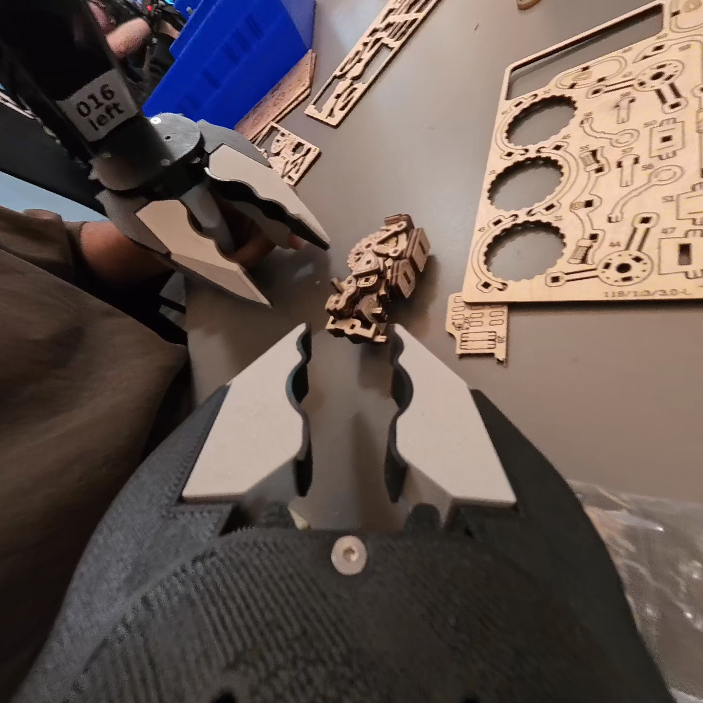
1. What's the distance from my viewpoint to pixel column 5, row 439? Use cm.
It's about 19.0 cm away.
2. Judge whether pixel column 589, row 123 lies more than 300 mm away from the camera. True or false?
false
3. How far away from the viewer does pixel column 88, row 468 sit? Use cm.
Maybe 20.2 cm.
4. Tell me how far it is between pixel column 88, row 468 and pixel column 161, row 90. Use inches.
~20.3 in
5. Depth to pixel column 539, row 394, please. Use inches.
Around 4.8 in.
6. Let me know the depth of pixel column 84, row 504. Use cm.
Maybe 19.2 cm.
